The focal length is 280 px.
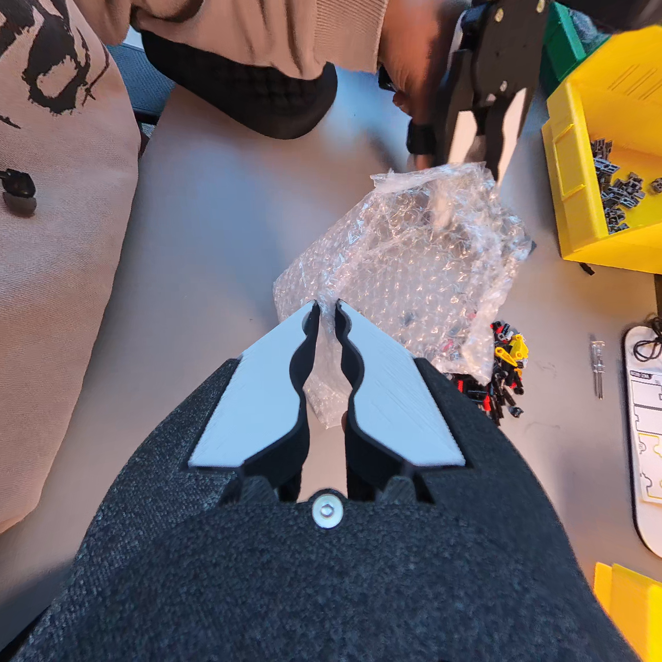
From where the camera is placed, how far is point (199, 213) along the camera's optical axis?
0.25 metres

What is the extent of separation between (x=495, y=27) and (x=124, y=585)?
0.30m

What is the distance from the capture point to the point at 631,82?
0.31 metres

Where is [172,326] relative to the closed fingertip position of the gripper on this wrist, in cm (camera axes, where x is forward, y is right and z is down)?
(7.1, -12.8, 1.1)

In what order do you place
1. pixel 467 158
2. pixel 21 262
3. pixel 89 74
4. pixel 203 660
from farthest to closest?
pixel 467 158 > pixel 89 74 > pixel 21 262 > pixel 203 660

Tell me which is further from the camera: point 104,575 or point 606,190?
point 606,190

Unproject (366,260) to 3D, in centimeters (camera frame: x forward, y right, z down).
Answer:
(15.9, 2.0, -4.0)

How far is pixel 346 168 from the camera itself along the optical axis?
0.29m

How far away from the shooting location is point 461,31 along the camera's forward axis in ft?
0.60

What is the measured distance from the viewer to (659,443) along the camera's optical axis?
10.93 inches

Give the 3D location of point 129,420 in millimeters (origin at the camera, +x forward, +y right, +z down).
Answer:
(203, -148, 65)

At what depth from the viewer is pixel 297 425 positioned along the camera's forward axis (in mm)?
72

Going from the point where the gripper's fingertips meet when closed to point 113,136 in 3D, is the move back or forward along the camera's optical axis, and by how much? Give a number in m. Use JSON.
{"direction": "forward", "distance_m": 0.060}

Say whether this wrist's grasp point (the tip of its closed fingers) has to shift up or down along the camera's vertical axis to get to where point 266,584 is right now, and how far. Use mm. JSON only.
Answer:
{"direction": "down", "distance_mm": 54}

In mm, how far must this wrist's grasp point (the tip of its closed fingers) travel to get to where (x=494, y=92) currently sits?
211

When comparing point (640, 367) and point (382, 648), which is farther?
point (640, 367)

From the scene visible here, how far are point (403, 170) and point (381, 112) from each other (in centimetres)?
7.7

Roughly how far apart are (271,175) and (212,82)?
9.8cm

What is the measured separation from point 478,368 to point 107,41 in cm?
39.6

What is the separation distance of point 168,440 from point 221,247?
0.695ft

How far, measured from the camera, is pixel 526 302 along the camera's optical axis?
0.971 ft

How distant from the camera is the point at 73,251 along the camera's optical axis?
0.567 feet

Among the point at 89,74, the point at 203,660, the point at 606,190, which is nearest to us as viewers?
the point at 203,660

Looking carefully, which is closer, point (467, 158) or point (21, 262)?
point (21, 262)

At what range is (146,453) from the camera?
0.214 ft

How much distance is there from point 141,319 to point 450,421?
0.24 meters

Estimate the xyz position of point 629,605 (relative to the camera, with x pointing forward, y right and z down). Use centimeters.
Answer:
(20.4, 21.9, 20.1)
